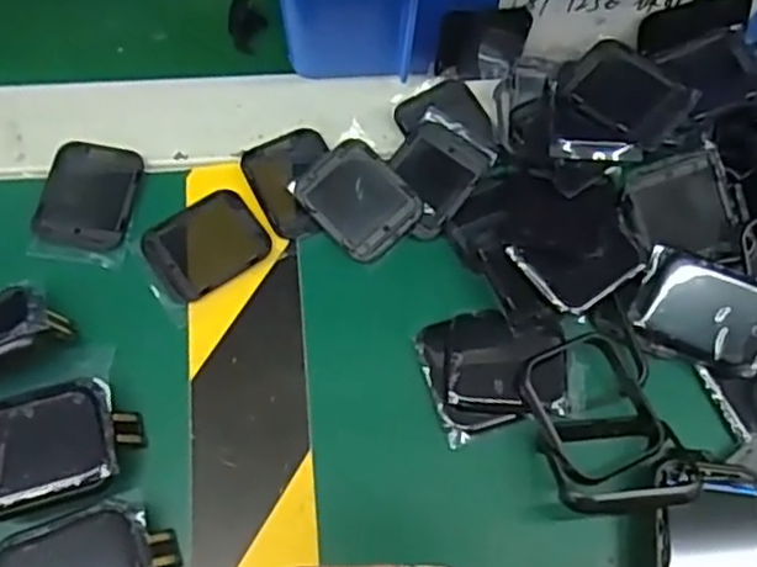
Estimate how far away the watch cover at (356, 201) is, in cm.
28.3
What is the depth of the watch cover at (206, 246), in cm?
27.8
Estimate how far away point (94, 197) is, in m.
0.282
